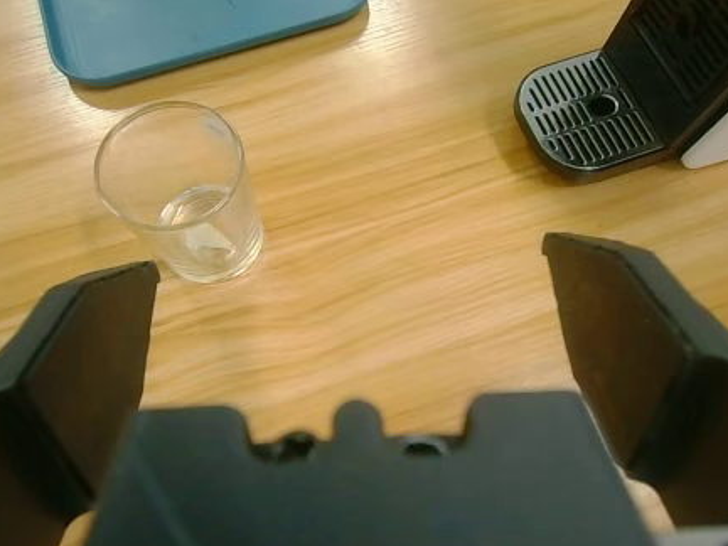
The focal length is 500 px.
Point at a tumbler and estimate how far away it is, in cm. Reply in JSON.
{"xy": [179, 192], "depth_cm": 31.5}
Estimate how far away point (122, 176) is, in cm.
26.4
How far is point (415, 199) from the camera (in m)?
0.331
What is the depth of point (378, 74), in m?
0.362
